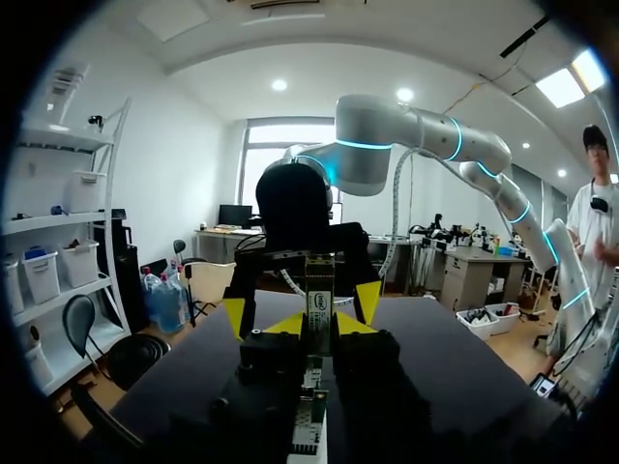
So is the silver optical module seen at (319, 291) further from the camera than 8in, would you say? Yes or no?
No
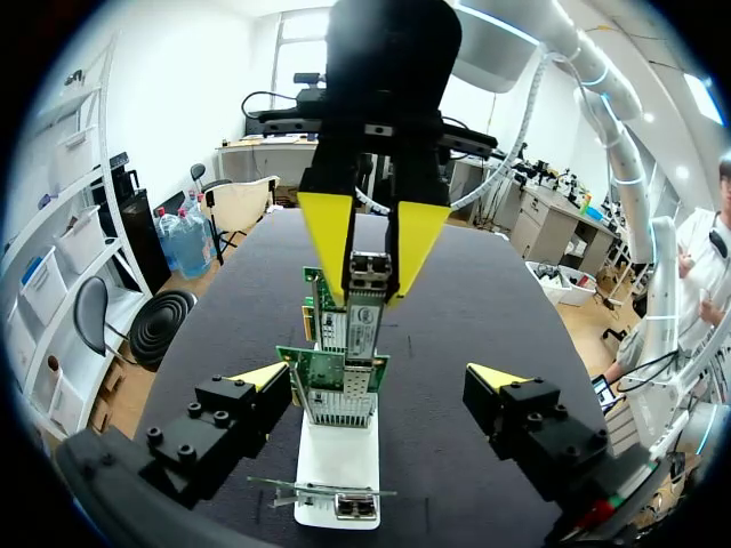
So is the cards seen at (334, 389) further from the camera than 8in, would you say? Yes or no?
No
